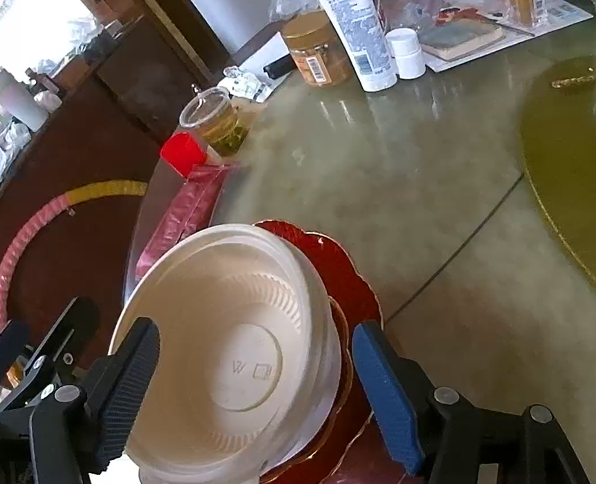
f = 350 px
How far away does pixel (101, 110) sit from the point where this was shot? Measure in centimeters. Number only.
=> 100.2
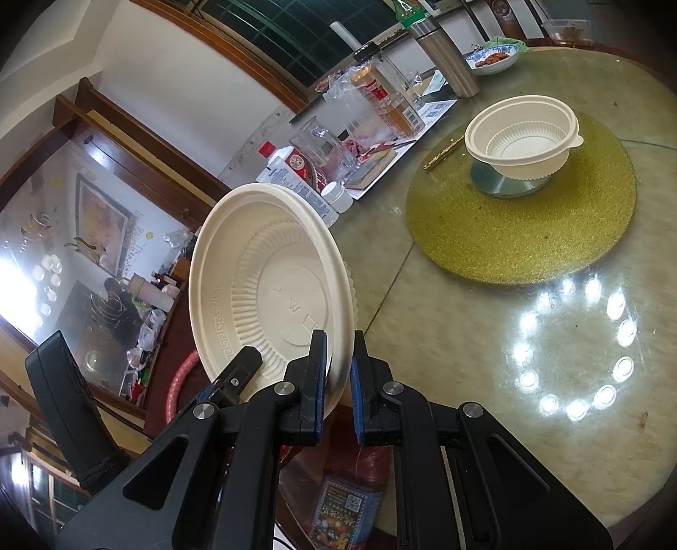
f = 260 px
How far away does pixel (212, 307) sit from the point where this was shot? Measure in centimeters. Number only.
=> 18.1
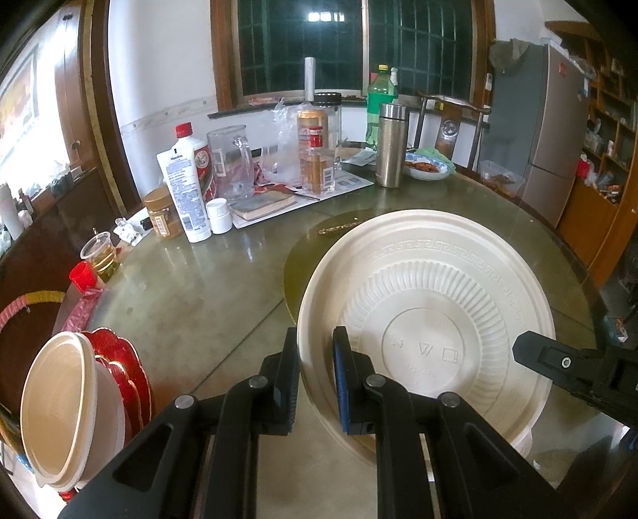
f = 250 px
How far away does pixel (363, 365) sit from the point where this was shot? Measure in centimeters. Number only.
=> 8.8
